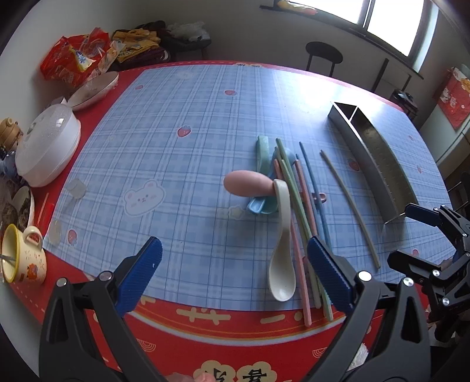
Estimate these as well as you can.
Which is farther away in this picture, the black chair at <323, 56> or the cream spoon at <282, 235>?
The black chair is further.

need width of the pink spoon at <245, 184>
About 33 mm, judging by the image.

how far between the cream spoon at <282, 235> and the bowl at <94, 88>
Somewhere around 690 mm.

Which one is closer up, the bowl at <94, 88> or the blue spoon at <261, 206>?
That's the blue spoon.

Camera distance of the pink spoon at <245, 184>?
About 218 mm.

